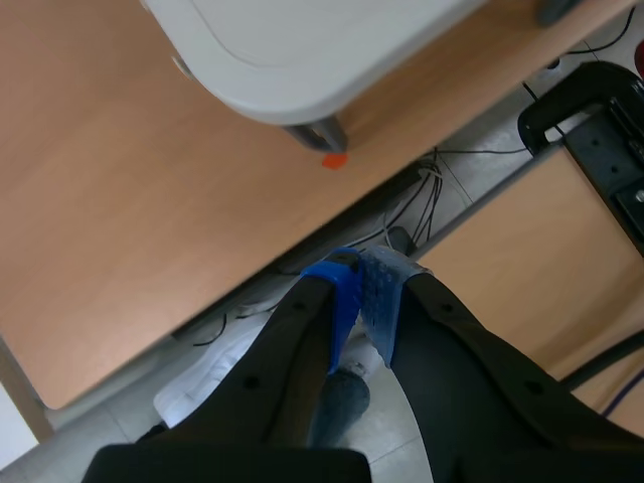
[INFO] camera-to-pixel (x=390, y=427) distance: 126.6 cm
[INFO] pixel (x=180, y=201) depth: 46.1 cm
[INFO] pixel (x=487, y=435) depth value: 6.8 cm
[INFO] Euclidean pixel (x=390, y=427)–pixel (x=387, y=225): 65.4 cm
